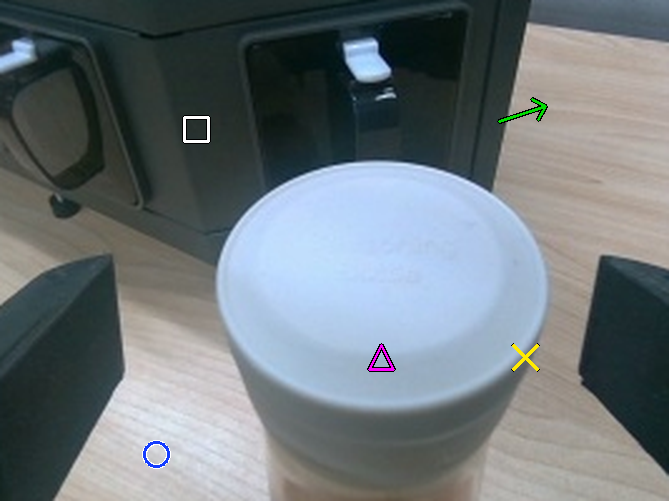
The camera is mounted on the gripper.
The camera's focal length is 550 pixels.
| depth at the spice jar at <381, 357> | 3.7 in |
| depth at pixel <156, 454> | 9.1 in |
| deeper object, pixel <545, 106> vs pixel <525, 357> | pixel <545, 106> |
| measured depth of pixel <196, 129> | 8.9 in |
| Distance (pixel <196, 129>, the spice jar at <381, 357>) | 6.4 in |
